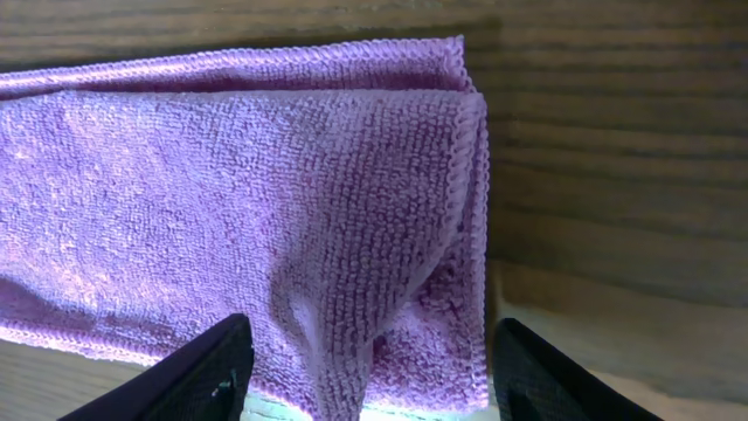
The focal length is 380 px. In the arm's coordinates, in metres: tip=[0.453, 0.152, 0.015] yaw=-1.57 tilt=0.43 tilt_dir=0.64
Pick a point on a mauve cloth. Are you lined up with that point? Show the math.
Mauve cloth: pixel (250, 181)
Where the gripper would land: (369, 348)
Gap right in the picture ≈ -0.032 m
Gap up in the picture ≈ 0.041 m
Picture right, in the arm's axes = (cos(yaw), sin(yaw)) = (cos(-1.57), sin(-1.57)) = (0.001, -1.000)
Picture up, in the arm's axes = (-sin(yaw), cos(yaw)) = (1.000, 0.001)
Move = gap right × picture right + gap up × picture up = -0.032 × (0.001, -1.000) + 0.041 × (1.000, 0.001) = (0.041, 0.032) m
New position = tip + move = (0.453, 0.152) + (0.041, 0.032) = (0.494, 0.184) m
Length of the move = √(0.041² + 0.032²) = 0.052 m
Lined up (within 0.02 m)? 0.052 ≥ 0.02, so no
